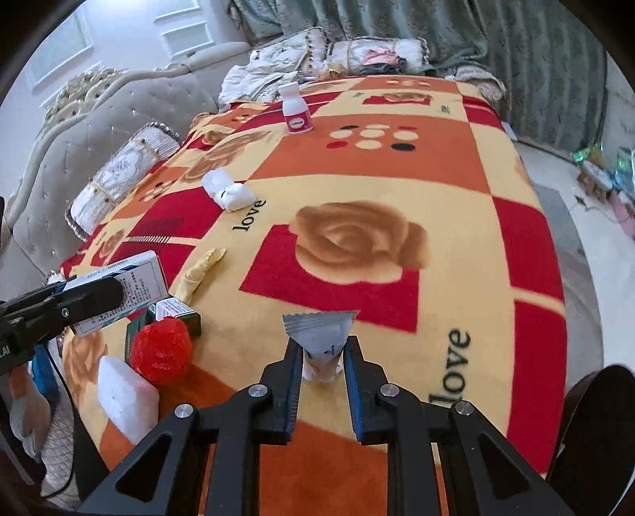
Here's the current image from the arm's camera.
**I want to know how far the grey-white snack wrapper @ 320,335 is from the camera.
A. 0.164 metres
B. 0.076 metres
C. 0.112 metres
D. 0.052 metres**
C

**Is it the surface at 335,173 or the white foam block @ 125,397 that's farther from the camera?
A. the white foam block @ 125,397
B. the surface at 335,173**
B

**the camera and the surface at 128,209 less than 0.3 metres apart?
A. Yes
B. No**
B

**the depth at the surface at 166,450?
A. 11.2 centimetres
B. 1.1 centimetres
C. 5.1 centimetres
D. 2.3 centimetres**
C

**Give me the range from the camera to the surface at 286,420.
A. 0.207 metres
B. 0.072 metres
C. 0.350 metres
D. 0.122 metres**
B

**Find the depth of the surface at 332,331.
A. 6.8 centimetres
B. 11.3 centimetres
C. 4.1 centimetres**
B

